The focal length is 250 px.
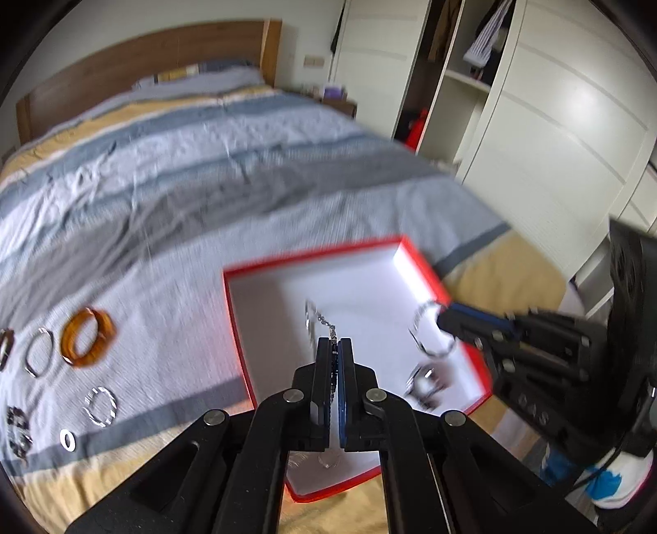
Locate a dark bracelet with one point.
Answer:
[19,429]

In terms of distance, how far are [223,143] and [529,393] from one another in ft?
2.157

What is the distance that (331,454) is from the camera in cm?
17.2

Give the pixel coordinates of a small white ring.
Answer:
(68,440)

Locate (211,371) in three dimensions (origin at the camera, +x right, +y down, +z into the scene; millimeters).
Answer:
(-108, 80, 194)

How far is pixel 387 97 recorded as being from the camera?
1.240 meters

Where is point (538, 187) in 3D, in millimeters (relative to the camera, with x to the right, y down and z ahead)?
(900, -408, 784)

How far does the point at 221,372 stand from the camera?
0.196m

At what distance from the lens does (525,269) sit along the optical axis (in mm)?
361

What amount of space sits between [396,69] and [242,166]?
133.1 cm

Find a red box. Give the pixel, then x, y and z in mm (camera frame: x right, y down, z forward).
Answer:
(312, 257), at (-21, -23, 252)

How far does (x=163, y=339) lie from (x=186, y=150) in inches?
18.97

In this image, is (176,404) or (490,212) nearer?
(176,404)

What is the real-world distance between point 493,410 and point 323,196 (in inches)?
14.53

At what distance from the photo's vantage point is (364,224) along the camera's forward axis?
0.351 meters

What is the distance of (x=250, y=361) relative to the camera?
206mm

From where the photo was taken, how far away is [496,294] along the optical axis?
307 millimetres

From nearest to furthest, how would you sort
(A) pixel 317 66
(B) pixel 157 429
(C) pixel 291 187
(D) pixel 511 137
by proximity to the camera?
(B) pixel 157 429, (C) pixel 291 187, (D) pixel 511 137, (A) pixel 317 66

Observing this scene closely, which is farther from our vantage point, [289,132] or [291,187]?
[289,132]

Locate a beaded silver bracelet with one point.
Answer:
(99,405)

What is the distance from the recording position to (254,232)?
305 millimetres

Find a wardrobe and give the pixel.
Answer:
(554,123)

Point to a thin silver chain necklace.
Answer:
[313, 316]
